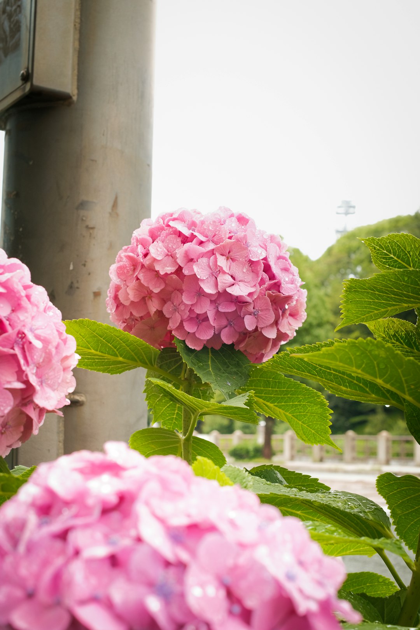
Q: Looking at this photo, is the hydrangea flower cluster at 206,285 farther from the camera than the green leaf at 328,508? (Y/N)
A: Y
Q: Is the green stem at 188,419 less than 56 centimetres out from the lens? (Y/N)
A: N
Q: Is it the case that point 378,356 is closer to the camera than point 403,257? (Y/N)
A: Y
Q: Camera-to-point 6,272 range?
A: 62.7 centimetres
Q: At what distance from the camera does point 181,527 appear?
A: 43.3 centimetres
